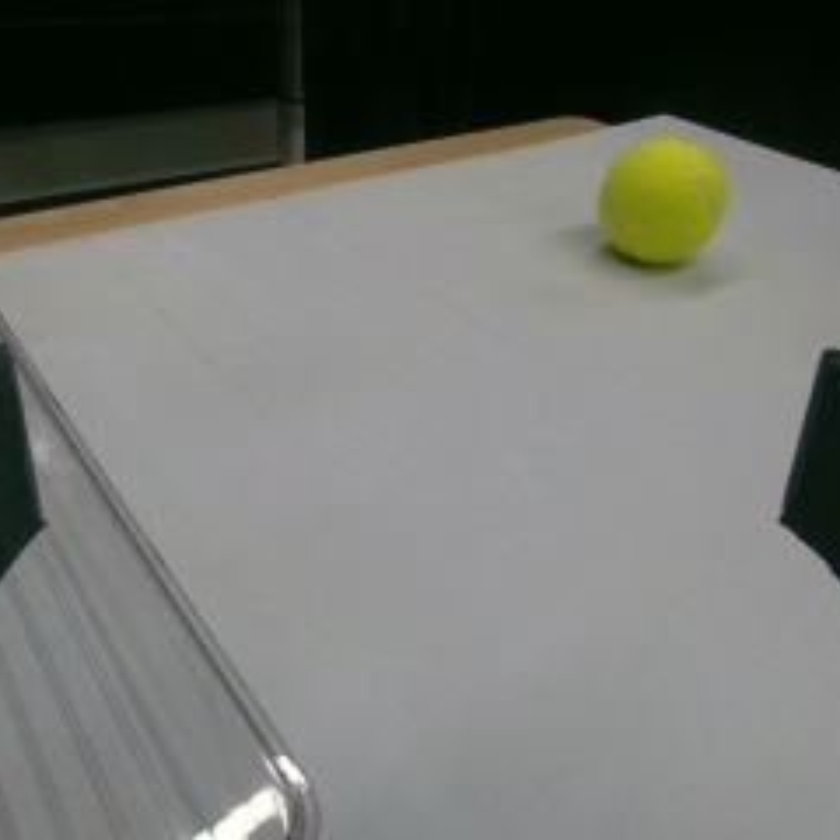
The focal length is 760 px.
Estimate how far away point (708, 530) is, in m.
0.252
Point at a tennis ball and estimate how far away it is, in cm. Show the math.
Location: (666, 183)
Edge pixels: (600, 197), (726, 197)
Apparent size = 726 - 600 = 126 px
Real size ~ 6.4 cm
Distance = focal length * real size / apparent size = 760 * 6.4 / 126 = 38.6 cm
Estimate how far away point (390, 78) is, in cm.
170.8
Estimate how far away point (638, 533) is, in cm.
24.8
